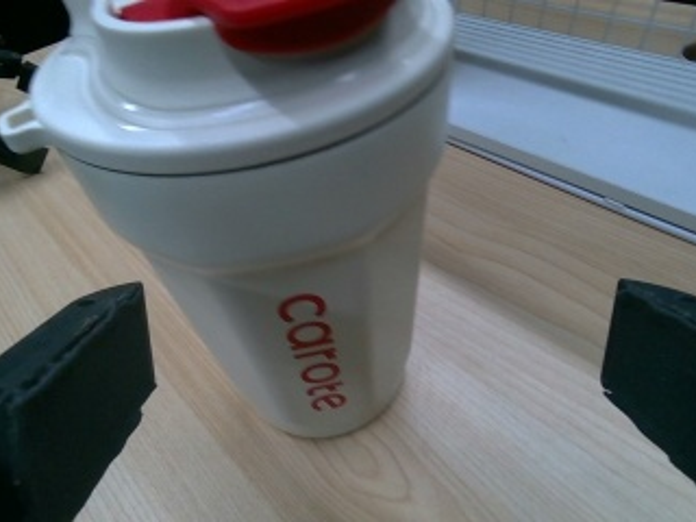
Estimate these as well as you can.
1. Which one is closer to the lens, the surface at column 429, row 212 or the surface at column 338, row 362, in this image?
In this photo, of the surface at column 429, row 212 and the surface at column 338, row 362, the one closer to the camera is the surface at column 338, row 362.
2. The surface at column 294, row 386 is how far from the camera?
Looking through the camera, the surface at column 294, row 386 is about 146 millimeters away.
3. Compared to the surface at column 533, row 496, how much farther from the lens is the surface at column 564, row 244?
The front-to-back separation from the surface at column 533, row 496 back to the surface at column 564, row 244 is 76 millimeters.
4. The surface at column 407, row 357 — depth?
The camera is separated from the surface at column 407, row 357 by 189 millimeters.
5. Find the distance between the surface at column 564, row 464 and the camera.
The surface at column 564, row 464 sits 171 millimeters from the camera.
